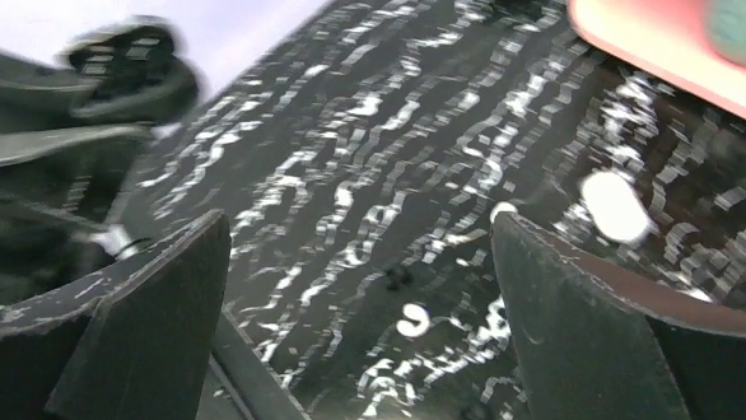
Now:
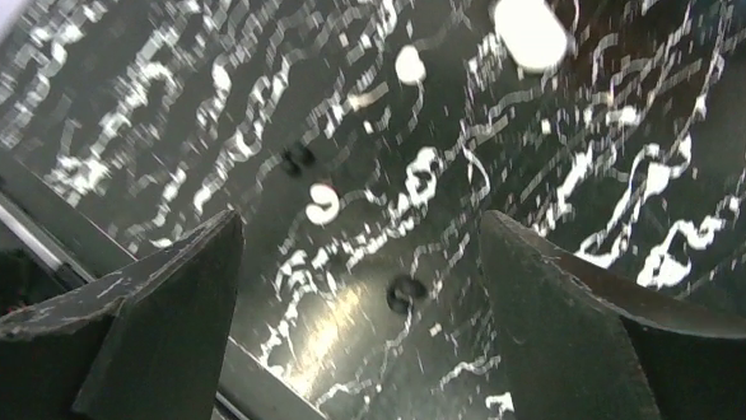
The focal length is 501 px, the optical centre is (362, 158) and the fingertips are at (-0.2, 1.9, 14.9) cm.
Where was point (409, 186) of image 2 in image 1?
[491, 321]
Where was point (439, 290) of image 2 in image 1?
out of view
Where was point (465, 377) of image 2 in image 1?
out of view
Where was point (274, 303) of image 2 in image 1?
[356, 401]
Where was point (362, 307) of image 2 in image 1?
out of view
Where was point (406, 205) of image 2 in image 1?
[487, 337]
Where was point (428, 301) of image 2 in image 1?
out of view
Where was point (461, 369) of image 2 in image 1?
out of view
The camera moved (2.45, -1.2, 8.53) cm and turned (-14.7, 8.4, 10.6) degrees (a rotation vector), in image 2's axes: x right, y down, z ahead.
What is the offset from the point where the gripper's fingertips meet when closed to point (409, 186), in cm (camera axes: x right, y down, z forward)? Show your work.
In image 1: (491, 321)
Lens distortion: small, but the point shifts too little to triangulate reliably
Depth by eye ~ 38.0 cm
Right of the camera = (x - centre x) * depth / focal length = (409 - 362) * 38.0 / 501 = 3.6 cm
Down from the camera = (y - centre y) * depth / focal length = (186 - 158) * 38.0 / 501 = 2.1 cm
Offset = (right, down, depth) - fingertips = (3.6, 2.1, 38.0) - (-0.2, 1.9, 14.9) = (3.8, 0.2, 23.1) cm
If I closed now, would that point be between the fingertips? no
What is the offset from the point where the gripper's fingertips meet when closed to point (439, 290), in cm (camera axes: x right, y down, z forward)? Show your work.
In image 1: out of view, so can't triangulate
Depth by eye ~ 34.7 cm
Right of the camera = (x - centre x) * depth / focal length = (439 - 362) * 34.7 / 501 = 5.3 cm
Down from the camera = (y - centre y) * depth / focal length = (290 - 158) * 34.7 / 501 = 9.1 cm
Offset = (right, down, depth) - fingertips = (5.3, 9.1, 34.7) - (-0.2, 1.9, 14.9) = (5.5, 7.2, 19.8) cm
If I closed now, would that point be between the fingertips? no
